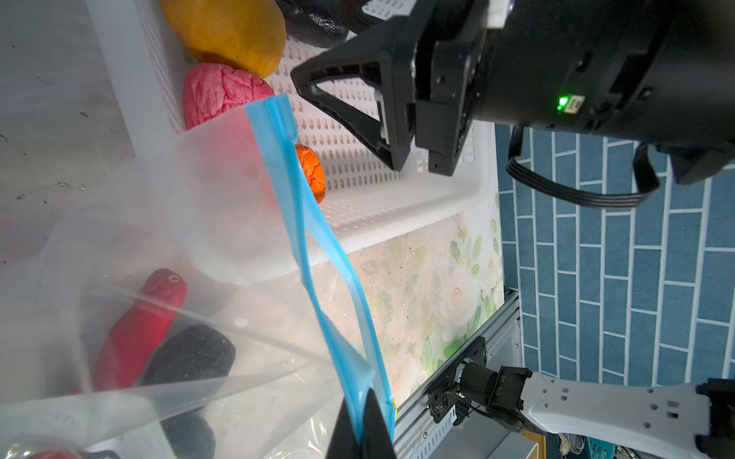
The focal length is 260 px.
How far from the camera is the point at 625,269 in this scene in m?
0.53

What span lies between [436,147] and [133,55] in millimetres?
145

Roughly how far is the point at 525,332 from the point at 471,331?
288 millimetres

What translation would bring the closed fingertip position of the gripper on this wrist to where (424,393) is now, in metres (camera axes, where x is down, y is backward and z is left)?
(0.187, -0.363, -0.119)

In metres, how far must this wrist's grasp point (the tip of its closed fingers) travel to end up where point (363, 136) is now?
0.12

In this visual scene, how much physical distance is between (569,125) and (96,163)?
0.28 m

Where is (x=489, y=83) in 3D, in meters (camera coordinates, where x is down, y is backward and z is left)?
(-0.060, -0.099, -0.051)

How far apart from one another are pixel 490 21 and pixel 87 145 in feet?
0.83

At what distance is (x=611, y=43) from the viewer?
7.8cm

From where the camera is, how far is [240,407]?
0.25 metres

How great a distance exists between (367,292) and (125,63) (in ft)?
0.99

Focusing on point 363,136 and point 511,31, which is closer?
point 511,31

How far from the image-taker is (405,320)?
1.363 ft

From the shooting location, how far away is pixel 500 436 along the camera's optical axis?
0.68 meters

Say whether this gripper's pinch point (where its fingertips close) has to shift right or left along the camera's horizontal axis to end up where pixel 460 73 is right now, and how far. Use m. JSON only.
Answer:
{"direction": "right", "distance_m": 0.037}

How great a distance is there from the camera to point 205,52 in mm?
156

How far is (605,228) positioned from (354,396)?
69.1 cm

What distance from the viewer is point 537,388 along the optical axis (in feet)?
1.25

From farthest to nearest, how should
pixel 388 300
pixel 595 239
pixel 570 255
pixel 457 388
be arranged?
pixel 570 255 → pixel 595 239 → pixel 457 388 → pixel 388 300

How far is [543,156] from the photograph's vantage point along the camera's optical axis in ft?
1.92

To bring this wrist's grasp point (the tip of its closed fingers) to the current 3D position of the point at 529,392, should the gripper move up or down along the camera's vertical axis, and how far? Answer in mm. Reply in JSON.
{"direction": "down", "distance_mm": 147}

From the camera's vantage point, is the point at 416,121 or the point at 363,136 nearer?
the point at 416,121

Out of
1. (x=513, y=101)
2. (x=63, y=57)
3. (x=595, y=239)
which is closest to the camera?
(x=513, y=101)

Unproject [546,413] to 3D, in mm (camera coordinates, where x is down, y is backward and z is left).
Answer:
(203, -341, -252)

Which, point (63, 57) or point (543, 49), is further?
point (63, 57)

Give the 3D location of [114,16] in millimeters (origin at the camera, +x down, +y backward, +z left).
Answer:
(-96, -113, 106)

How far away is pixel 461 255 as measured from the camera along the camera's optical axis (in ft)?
1.69
